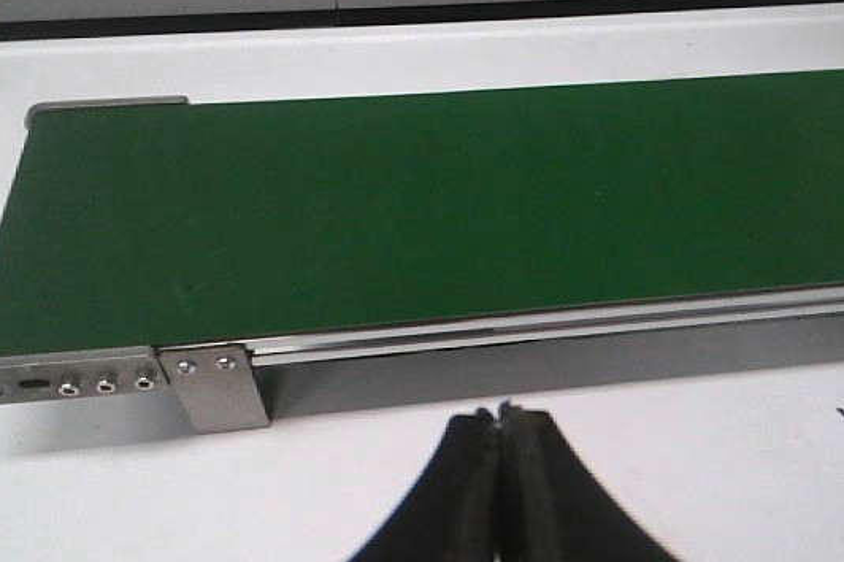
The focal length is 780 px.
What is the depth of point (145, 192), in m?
0.370
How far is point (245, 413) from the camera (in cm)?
36.1
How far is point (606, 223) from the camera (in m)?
0.373
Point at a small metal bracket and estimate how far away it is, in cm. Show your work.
Pixel: (213, 383)
Edges: (180, 398), (252, 374)
Span in the image = √((252 − 180)² + (398 − 374)²) = 76 px
Actual span ≈ 3.5 cm
Distance = focal length × actual span / span in the image = 780 × 3.5 / 76 = 35.9 cm
